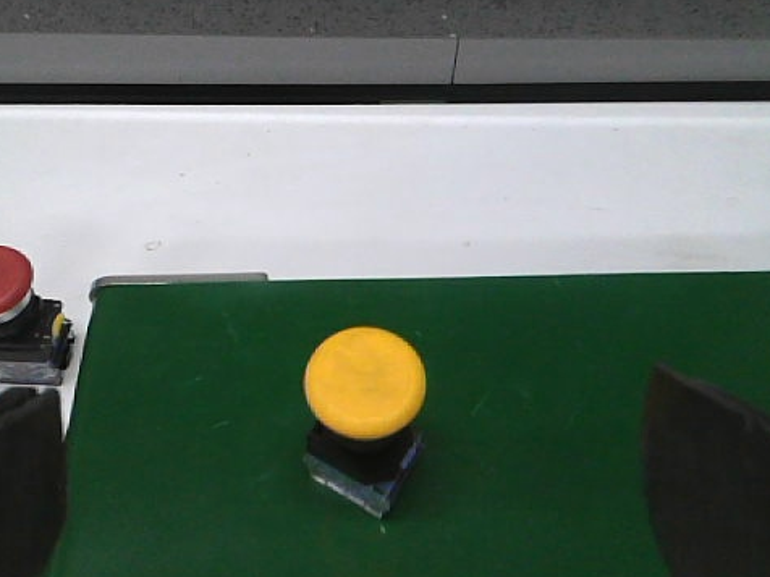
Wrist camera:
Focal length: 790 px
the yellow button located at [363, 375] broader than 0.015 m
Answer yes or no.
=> yes
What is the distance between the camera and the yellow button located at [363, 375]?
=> roughly 0.253 m
